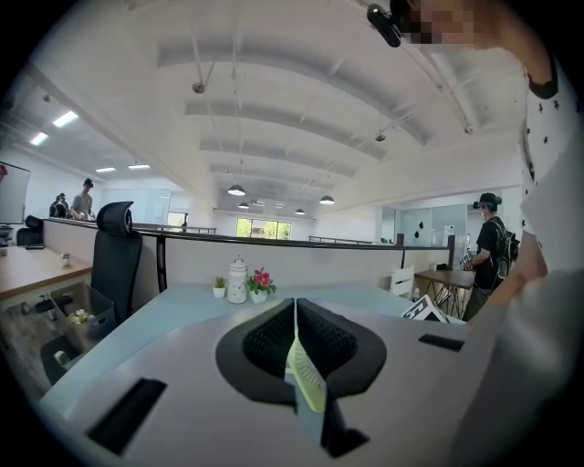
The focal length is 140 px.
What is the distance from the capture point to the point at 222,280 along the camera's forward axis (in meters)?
0.55

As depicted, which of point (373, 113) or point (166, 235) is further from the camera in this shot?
point (373, 113)

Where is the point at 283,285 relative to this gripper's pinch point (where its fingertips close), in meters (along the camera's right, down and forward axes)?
(-0.059, 0.254, 0.639)

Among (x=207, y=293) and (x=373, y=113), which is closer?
(x=207, y=293)

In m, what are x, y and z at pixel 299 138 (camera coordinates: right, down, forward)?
(0.207, -2.596, 3.377)

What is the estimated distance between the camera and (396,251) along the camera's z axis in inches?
40.92

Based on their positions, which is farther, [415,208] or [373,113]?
[415,208]

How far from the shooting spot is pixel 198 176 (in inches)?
151.85

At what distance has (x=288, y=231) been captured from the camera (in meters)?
5.89

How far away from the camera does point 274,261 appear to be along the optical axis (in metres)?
0.74

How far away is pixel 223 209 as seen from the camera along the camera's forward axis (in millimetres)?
5703

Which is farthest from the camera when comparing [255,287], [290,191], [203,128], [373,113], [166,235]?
[290,191]

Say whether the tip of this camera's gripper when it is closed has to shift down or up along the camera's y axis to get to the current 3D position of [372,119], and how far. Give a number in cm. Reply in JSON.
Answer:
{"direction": "up", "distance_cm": 255.4}

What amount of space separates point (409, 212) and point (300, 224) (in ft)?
14.63

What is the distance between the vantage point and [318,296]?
0.65 meters

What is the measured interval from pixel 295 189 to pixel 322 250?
18.697 feet

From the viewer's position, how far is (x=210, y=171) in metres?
4.75

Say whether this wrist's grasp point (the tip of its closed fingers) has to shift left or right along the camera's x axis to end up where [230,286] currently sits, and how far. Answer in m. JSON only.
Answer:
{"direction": "left", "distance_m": 0.258}

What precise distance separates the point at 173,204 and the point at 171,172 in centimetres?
216.4

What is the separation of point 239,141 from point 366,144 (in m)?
3.75

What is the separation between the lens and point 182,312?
0.36 metres

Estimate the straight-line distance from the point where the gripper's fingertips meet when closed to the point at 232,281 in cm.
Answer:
49.2

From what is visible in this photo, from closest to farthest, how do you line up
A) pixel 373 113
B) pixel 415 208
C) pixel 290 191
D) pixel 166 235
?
pixel 166 235, pixel 373 113, pixel 415 208, pixel 290 191

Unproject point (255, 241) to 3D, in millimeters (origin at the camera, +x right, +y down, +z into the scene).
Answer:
(-201, 51, 728)

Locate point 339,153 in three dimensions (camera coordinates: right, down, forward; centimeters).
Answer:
(149.8, -246.6, 387.0)

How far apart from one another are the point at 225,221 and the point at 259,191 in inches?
79.89

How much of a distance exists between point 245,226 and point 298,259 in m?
5.20
